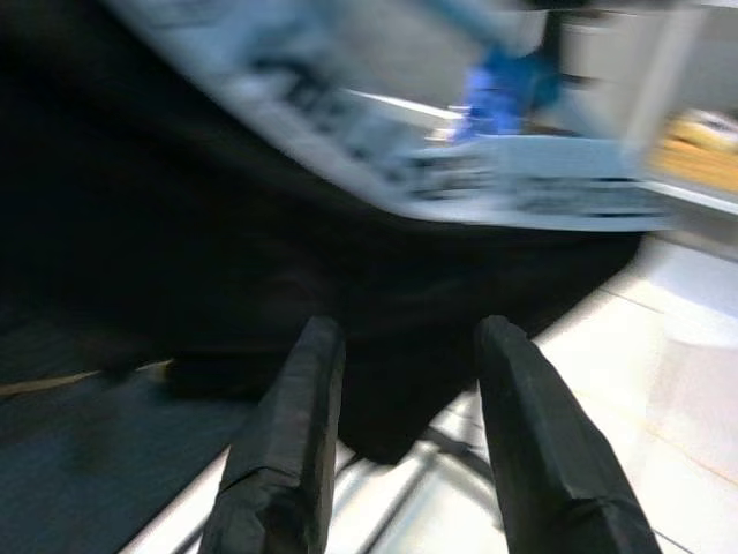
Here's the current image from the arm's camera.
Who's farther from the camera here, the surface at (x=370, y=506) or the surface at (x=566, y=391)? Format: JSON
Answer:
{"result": "surface at (x=370, y=506)"}
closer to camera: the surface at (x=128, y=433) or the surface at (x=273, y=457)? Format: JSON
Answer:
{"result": "surface at (x=273, y=457)"}
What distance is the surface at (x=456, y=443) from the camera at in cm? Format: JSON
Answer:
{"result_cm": 76.4}
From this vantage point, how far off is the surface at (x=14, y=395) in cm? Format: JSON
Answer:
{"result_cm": 95.3}
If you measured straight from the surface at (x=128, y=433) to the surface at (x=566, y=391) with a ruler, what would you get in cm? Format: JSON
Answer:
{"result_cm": 101.3}
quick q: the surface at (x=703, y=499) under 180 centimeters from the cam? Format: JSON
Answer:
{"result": true}
